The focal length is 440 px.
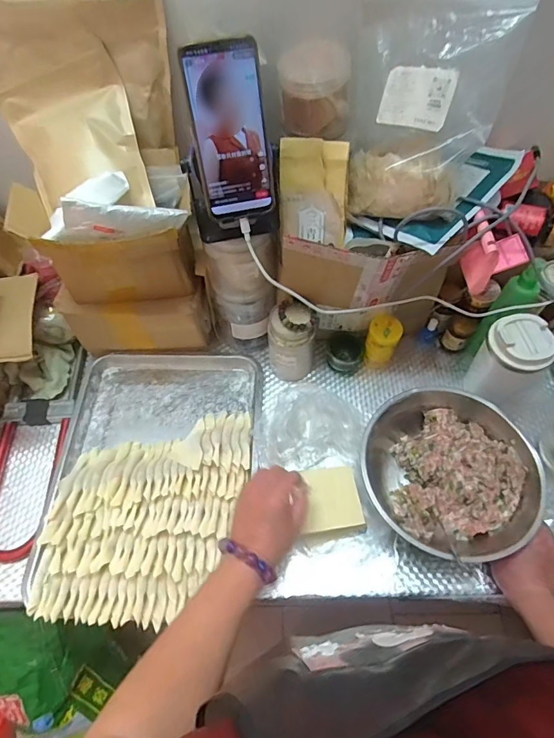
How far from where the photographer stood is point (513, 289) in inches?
25.49

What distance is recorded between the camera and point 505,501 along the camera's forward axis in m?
0.591

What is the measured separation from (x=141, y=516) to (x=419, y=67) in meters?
0.663

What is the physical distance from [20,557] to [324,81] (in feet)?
2.435

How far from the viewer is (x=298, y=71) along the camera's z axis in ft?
1.665

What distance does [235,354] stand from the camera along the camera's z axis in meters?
0.768

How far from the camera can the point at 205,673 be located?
385 mm

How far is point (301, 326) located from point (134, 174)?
0.982 ft

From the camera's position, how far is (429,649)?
0.282 m

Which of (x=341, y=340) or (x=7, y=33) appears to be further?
(x=341, y=340)

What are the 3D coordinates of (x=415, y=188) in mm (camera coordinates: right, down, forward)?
(167, -218, 527)

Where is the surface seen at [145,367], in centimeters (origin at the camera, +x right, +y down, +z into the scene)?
(-23.2, -0.3, 77.3)

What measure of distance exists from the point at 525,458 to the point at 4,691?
1.012m

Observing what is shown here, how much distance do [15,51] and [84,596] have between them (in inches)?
27.09

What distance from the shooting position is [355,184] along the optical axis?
584 millimetres

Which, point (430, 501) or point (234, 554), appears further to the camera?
point (430, 501)

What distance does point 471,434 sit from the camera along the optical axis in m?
0.635

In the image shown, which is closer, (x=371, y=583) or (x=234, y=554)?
(x=234, y=554)

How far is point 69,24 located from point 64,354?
1.550 feet

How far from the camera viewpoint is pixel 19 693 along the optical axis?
821mm

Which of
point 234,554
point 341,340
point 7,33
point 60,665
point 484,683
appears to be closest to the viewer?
point 484,683

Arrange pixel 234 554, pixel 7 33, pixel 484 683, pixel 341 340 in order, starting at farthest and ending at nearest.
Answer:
pixel 341 340 > pixel 7 33 > pixel 234 554 > pixel 484 683

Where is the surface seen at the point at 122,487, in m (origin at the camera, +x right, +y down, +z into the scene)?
(-0.221, 0.170, 0.627)
